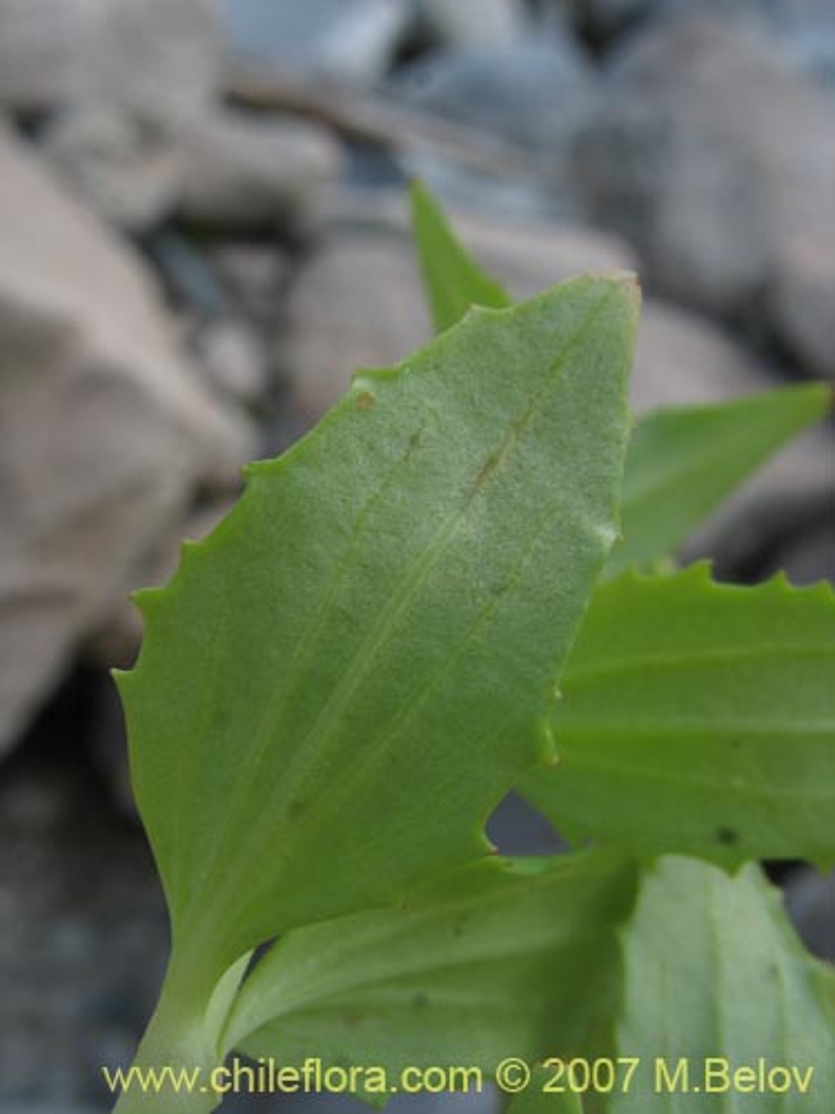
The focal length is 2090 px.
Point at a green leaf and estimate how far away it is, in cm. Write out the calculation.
Location: (381, 627)
Opposite edges: (174, 948), (602, 279)
Apparent size = sqrt((602 - 174)^2 + (948 - 279)^2) = 794 px
Actual size: about 5.0 cm
Depth = focal length * actual size / apparent size = 2090 * 5.0 / 794 = 13.2 cm
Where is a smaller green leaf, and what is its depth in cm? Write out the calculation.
Location: (450, 972)
Opposite edges: (228, 1034), (624, 919)
Apparent size = sqrt((624 - 228)^2 + (1034 - 919)^2) = 412 px
Actual size: about 3.0 cm
Depth = focal length * actual size / apparent size = 2090 * 3.0 / 412 = 15.2 cm
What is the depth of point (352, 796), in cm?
13.4
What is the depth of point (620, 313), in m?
0.131
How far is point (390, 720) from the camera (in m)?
0.132
